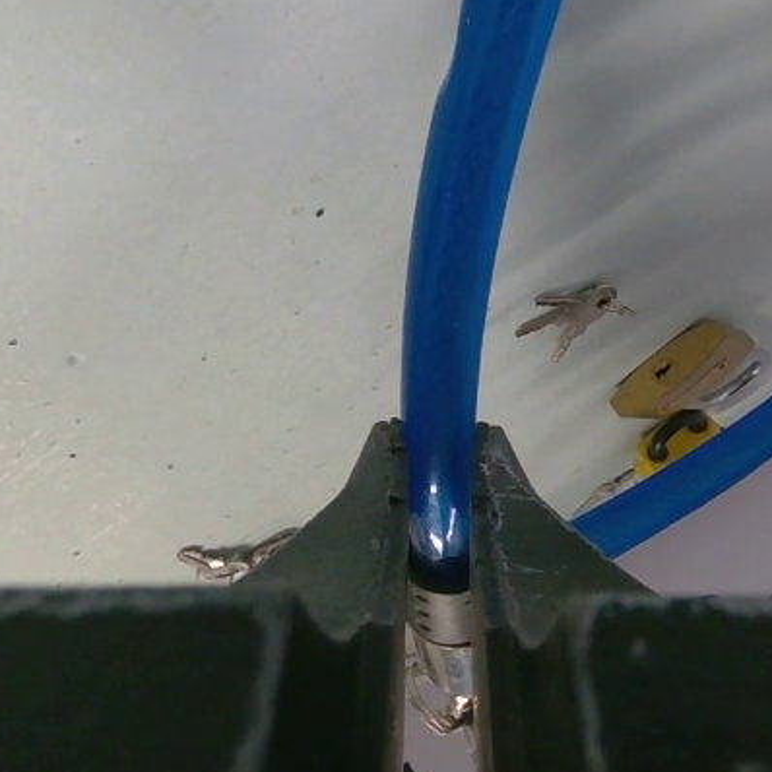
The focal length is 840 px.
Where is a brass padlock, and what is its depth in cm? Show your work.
Location: (693, 365)
Edge pixels: (626, 416), (739, 331)
Size in the image = sqrt((739 - 626)^2 + (416 - 331)^2) = 141 px
True size ≈ 5.9 cm
Depth = focal length * true size / size in the image = 840 * 5.9 / 141 = 35.1 cm
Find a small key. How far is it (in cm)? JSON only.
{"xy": [579, 307], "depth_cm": 26.4}
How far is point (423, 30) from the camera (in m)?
0.140
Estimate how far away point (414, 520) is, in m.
0.098
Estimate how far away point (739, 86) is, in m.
0.205
